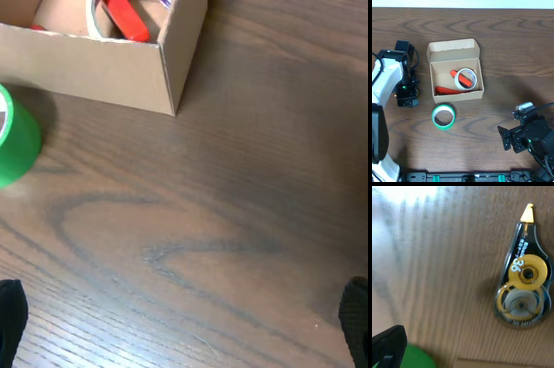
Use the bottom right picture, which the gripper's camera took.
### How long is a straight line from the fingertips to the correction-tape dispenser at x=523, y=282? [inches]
Approximately 2.3 in.

